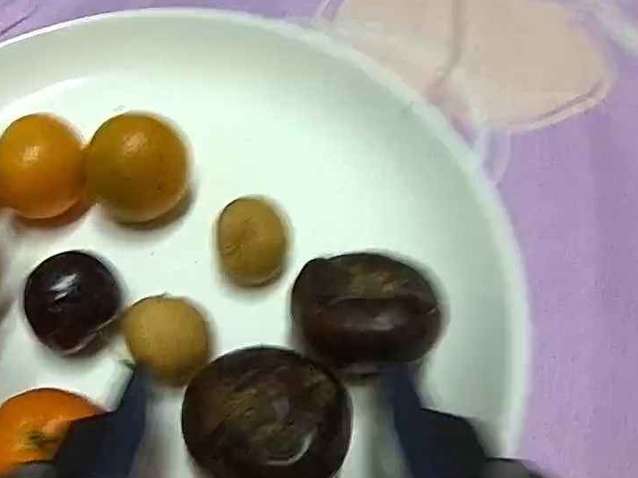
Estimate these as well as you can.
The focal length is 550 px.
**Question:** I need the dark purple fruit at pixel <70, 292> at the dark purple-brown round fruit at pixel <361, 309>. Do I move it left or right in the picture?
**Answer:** right

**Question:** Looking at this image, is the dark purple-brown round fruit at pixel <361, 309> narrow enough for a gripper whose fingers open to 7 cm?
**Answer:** Yes

